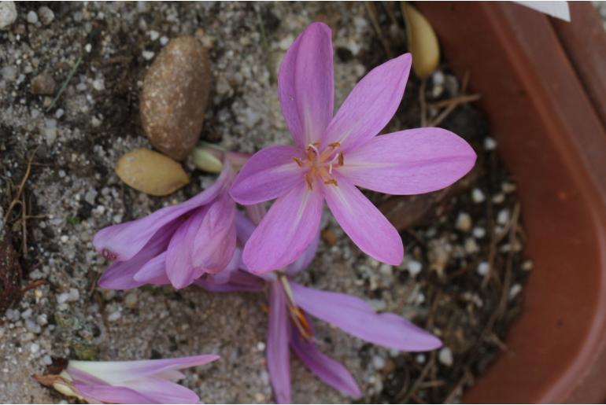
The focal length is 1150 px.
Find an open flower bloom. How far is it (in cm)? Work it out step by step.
Pixel: (339, 157)
Edges: (252, 270), (410, 56)
Span in the image = √((410 - 252)² + (270 - 56)²) = 266 px
Real span ≈ 5.7 cm
Depth = focal length × real span / span in the image = 1150 × 5.7 / 266 = 24.6 cm
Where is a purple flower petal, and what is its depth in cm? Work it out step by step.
Pixel: (364, 319)
Edges: (290, 286), (437, 347)
Span in the image = √((437 - 290)² + (347 - 286)²) = 159 px
Real span ≈ 4.0 cm
Depth = focal length × real span / span in the image = 1150 × 4.0 / 159 = 28.9 cm
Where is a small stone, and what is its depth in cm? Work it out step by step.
Pixel: (176, 96)
Edges: (167, 154), (186, 36)
Span in the image = √((186 - 167)² + (154 - 36)²) = 120 px
Real span ≈ 2.9 cm
Depth = focal length × real span / span in the image = 1150 × 2.9 / 120 = 27.8 cm
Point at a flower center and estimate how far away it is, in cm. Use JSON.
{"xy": [321, 163], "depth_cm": 25.0}
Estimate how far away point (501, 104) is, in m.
0.32
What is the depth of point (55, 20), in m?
0.28
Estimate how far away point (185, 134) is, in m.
0.28
